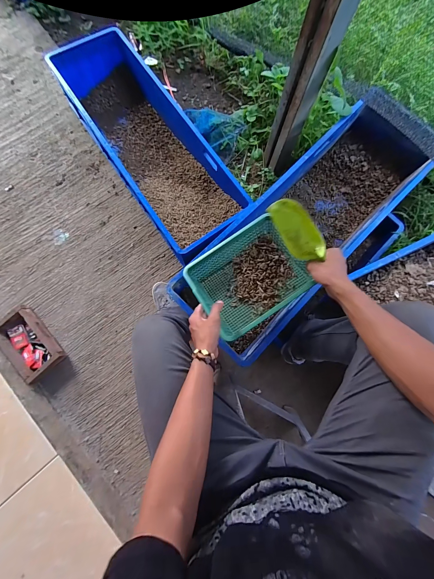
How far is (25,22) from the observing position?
1.26 meters

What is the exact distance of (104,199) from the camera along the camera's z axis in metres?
1.08

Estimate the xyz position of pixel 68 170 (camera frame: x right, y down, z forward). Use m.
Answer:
(-0.699, -0.561, 1.106)

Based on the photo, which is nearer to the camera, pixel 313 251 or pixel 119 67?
pixel 313 251

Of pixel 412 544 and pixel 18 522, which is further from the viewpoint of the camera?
pixel 18 522

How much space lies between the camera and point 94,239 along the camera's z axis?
1.04m

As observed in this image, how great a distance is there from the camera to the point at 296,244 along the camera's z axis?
0.48 metres

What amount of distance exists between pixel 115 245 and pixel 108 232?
70 mm

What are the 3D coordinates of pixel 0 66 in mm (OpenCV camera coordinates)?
(-1104, -1136, 1199)

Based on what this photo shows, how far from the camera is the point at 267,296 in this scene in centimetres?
61.6

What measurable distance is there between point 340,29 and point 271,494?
976 mm

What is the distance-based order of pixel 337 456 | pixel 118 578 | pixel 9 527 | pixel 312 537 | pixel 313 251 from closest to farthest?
pixel 118 578, pixel 312 537, pixel 337 456, pixel 313 251, pixel 9 527

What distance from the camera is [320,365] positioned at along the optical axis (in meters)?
0.93

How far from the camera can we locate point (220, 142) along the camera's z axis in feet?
3.56

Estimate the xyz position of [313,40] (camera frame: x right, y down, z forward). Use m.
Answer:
(0.245, -0.632, 0.599)

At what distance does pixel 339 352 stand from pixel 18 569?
1.18 metres

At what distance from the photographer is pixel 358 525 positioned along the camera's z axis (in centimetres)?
27.1

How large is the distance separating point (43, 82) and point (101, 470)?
1799 mm

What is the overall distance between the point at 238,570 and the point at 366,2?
5.761 feet

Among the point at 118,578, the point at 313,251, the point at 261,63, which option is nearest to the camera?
the point at 118,578

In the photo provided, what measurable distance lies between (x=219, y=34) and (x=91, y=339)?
4.768ft

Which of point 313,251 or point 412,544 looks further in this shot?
point 313,251

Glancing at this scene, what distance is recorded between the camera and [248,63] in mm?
1062
